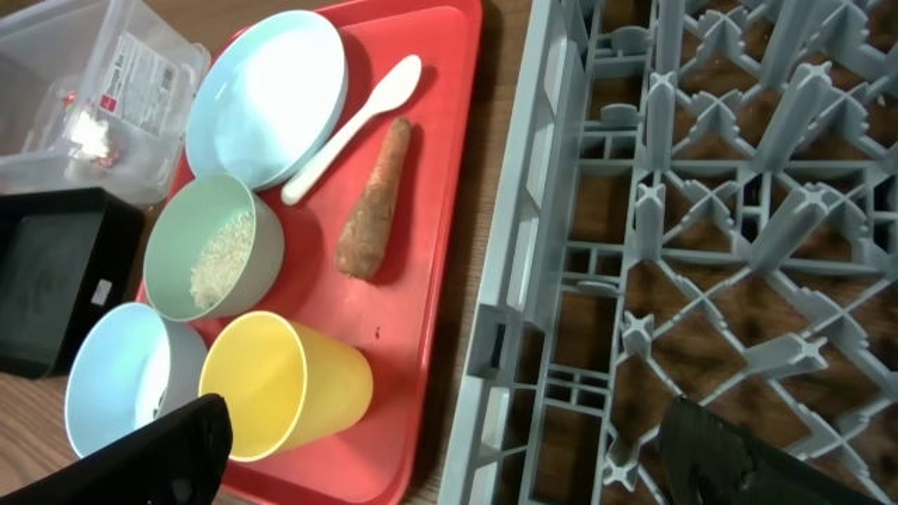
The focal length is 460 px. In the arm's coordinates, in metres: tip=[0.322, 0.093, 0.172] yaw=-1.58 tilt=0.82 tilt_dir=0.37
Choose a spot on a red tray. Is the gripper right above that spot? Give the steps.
Red tray: at (449, 169)
Going straight down, the gripper lands at: (560, 409)
Error right in the picture ≈ -0.064 m
Error up in the picture ≈ 0.154 m
Picture right, in the arm's axes = (cos(yaw), sin(yaw)) = (cos(-1.58), sin(-1.58)) = (-0.009, -1.000)
Picture up, in the arm's axes = (-sin(yaw), cos(yaw)) = (1.000, -0.009)
Move = error right × picture right + error up × picture up = -0.064 × (-0.009, -1.000) + 0.154 × (1.000, -0.009) = (0.155, 0.063) m
New position = tip + move = (0.322, 0.093) + (0.155, 0.063) = (0.477, 0.156) m
Length of the move = √(0.155² + 0.063²) = 0.167 m
Lined up (within 0.02 m)? 0.167 ≥ 0.02, so no
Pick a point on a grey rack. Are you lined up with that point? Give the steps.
Grey rack: at (730, 211)
Going straight down, the gripper lands at: (560, 409)
Error right in the picture ≈ 0.094 m
Error up in the picture ≈ 0.098 m
Picture right, in the arm's axes = (cos(yaw), sin(yaw)) = (cos(-1.58), sin(-1.58)) = (-0.009, -1.000)
Picture up, in the arm's axes = (-sin(yaw), cos(yaw)) = (1.000, -0.009)
Move = error right × picture right + error up × picture up = 0.094 × (-0.009, -1.000) + 0.098 × (1.000, -0.009) = (0.097, -0.095) m
New position = tip + move = (0.322, 0.093) + (0.097, -0.095) = (0.419, -0.002) m
Length of the move = √(0.097² + (-0.095)²) = 0.136 m
Lined up (within 0.02 m)? 0.136 ≥ 0.02, so no
